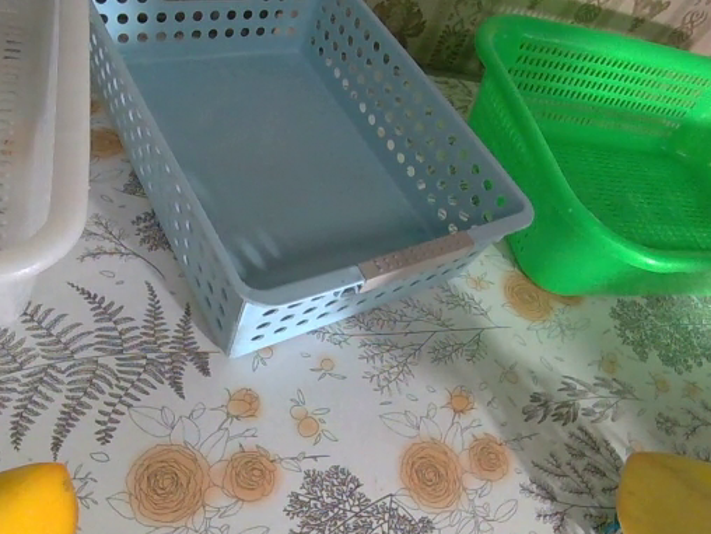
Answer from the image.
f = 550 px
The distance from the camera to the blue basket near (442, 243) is twelve inches.
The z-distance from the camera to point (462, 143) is fifteen inches.
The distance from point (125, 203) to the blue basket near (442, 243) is eight inches.
